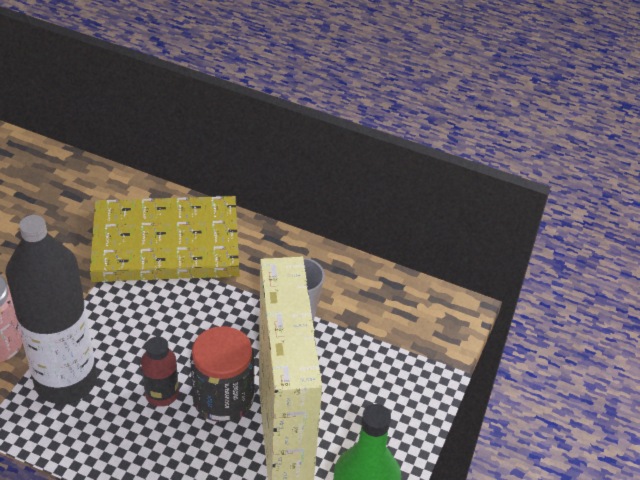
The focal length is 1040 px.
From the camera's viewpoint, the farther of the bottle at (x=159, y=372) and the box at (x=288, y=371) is the bottle.
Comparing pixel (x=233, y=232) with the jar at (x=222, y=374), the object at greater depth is pixel (x=233, y=232).
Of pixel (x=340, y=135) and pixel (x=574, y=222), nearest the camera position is pixel (x=340, y=135).
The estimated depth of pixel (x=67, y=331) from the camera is 4.4 ft.
